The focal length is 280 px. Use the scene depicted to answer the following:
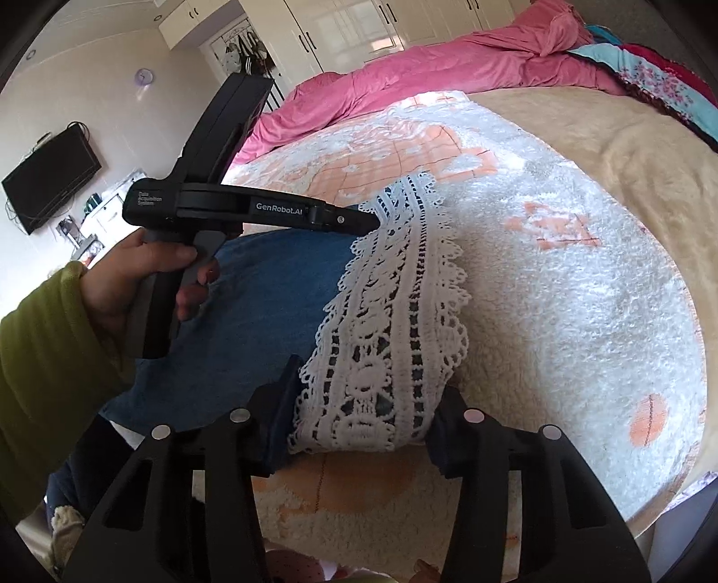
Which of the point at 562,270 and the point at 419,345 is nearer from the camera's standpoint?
the point at 419,345

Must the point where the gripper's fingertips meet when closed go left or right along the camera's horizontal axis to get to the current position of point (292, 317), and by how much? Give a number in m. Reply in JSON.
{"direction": "left", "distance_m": 0.039}

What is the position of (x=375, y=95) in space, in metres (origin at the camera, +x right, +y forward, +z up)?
(0.055, 0.638, 0.572)

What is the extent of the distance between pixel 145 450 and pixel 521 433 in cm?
11.3

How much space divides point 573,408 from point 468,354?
5.3 cm

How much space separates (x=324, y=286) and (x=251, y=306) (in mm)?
60

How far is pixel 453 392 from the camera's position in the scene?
0.290ft

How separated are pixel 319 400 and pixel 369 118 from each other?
69.2 cm

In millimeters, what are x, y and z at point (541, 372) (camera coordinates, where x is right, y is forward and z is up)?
(76, 91, -32)

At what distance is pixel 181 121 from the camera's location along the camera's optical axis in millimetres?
1957

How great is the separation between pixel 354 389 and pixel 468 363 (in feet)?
0.17

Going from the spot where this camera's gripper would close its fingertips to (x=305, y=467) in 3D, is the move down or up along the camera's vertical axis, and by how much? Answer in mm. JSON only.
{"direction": "down", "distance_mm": 47}

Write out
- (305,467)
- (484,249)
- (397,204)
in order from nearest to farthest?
(305,467), (484,249), (397,204)

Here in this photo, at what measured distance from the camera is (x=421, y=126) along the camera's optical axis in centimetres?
34.1

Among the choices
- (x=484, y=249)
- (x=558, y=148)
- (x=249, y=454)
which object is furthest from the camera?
(x=558, y=148)

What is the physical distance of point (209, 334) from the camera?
0.18m

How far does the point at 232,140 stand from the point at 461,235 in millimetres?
154

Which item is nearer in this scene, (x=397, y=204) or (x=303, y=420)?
(x=303, y=420)

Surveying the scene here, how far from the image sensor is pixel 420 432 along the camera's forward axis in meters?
0.08

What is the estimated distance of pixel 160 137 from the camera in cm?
174.4

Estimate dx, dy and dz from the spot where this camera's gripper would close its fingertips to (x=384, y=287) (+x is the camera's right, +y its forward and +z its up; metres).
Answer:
(0.011, -0.009, 0.040)

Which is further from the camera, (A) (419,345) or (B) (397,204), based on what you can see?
(B) (397,204)

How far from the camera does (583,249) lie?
11.8 centimetres

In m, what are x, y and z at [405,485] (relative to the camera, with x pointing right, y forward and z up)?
(0.020, 0.093, -0.079)

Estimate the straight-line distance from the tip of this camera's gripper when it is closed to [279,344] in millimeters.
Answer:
51

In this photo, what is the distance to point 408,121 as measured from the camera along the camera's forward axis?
398 mm

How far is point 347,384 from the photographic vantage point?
89 millimetres
